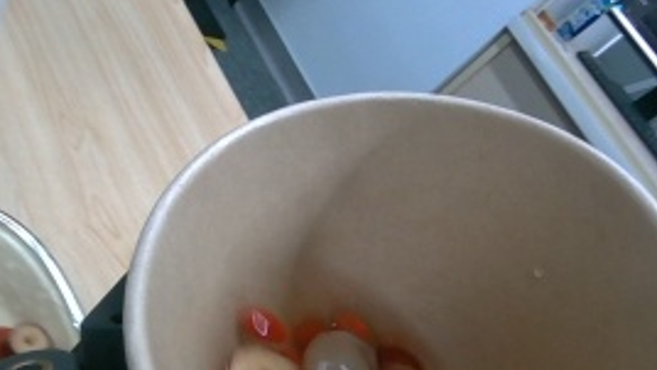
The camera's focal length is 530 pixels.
How far off is point (533, 33) from point (187, 295) (centimetres)? -> roughly 143.7 centimetres
Compute the depth of point (459, 241) in camera coordinates. Measure in centimetres. -> roughly 11.3 centimetres
how far point (361, 211) from point (459, 241)
Measure in centimetres. -> roughly 2.2 centimetres
Who is nearer to the camera, point (187, 295) or point (376, 207)? -> point (187, 295)
So how far away from us is point (361, 211) in this picture (centimetres)? -> roughly 11.6 centimetres
What's the camera depth reading for point (435, 258) (centimetres)? -> roughly 12.0 centimetres
